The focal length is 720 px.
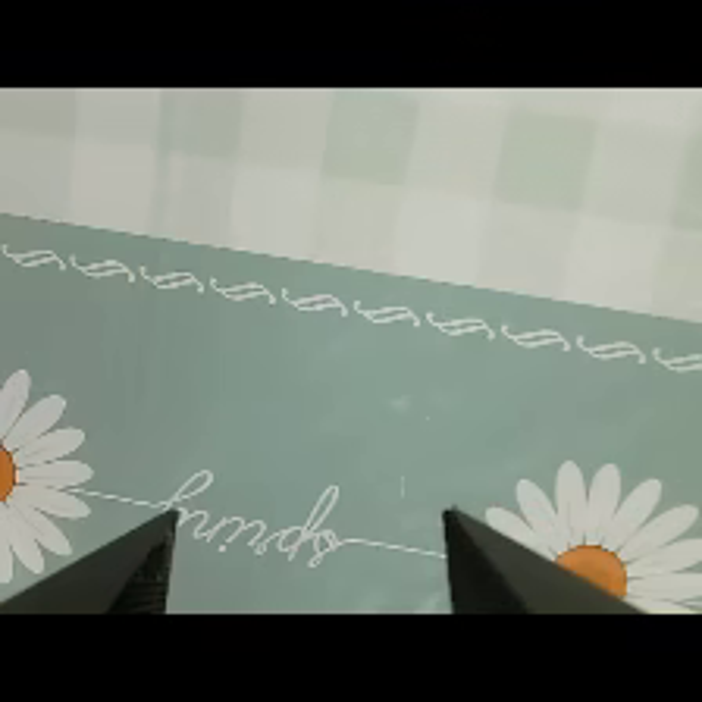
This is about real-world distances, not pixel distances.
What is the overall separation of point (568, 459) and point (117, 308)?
9.08 inches

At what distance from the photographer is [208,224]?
0.34 m

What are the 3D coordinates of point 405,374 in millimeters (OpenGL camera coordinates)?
(49, 8, -346)

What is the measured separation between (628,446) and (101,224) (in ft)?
0.90

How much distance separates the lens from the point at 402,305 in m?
0.34

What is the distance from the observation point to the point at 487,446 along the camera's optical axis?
1.140 feet

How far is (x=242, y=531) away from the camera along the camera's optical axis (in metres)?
0.37

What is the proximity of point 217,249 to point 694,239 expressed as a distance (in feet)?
0.71

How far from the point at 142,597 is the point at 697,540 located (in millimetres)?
287

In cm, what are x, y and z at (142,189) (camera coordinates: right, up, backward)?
(-7.7, 9.6, -34.3)

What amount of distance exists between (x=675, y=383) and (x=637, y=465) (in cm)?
4.2

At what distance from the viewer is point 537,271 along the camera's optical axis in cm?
33.1

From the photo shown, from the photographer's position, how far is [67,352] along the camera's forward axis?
36.0 cm

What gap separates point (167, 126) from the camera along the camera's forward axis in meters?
0.34

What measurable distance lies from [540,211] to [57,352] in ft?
0.79

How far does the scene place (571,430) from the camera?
13.46 inches

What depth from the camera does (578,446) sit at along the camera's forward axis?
0.34 metres

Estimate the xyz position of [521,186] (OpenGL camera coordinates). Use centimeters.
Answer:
(9.8, 9.2, -32.5)
